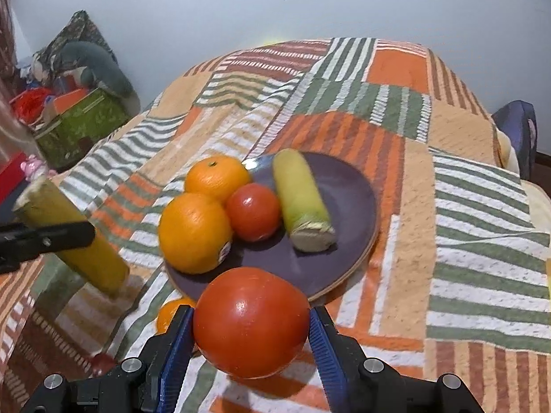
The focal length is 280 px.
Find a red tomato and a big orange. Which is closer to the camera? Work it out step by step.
Red tomato: at (251, 320), depth ~ 9.8 cm
Big orange: at (194, 227), depth ~ 19.4 cm
Depths: 9.8 < 19.4
Closer to the camera: red tomato
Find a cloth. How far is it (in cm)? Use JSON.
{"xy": [466, 285], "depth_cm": 15.7}
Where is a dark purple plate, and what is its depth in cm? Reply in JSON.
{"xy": [347, 193], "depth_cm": 22.7}
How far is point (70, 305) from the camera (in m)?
0.231
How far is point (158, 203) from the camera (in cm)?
30.2
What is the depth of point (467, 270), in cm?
15.8
